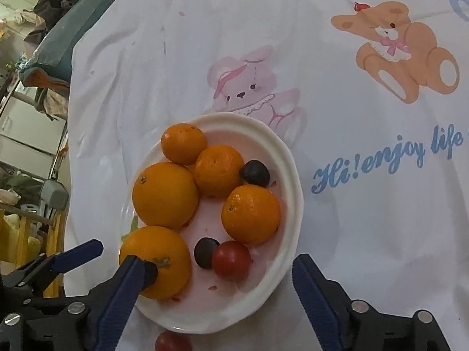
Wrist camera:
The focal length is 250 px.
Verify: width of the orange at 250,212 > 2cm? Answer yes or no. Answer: yes
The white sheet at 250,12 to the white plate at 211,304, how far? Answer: Approximately 34.8cm.
